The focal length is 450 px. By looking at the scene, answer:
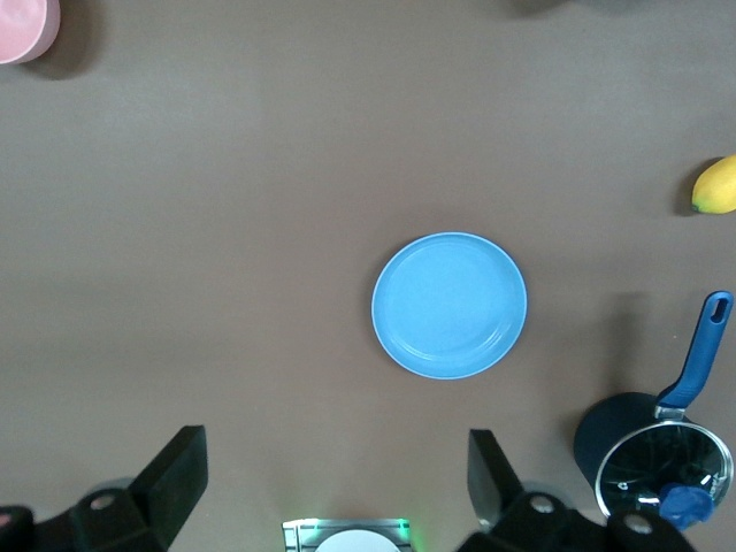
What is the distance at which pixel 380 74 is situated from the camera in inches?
20.58

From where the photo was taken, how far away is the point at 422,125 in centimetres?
53.7

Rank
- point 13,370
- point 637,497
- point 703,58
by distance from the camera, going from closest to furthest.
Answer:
point 703,58
point 637,497
point 13,370

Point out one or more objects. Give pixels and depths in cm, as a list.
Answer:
- blue plate [449,305]: 58.7 cm

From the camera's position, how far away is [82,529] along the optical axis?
0.10 metres

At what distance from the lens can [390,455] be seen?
2.143 ft

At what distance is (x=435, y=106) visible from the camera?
20.93 inches

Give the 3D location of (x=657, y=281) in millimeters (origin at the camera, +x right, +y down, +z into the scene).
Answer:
(378, 4, 583)

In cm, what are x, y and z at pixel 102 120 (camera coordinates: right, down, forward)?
(-32.7, -19.3, 53.8)

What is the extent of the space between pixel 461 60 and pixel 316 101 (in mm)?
177

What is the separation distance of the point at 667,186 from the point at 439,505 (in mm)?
547

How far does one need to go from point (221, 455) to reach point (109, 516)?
2.020 feet

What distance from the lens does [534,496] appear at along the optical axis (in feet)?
0.35

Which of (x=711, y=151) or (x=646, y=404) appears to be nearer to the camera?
(x=711, y=151)

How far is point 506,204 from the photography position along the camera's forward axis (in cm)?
56.0

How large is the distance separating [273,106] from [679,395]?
0.60 m

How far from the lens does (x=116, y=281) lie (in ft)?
1.93

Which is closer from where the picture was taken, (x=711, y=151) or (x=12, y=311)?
(x=711, y=151)
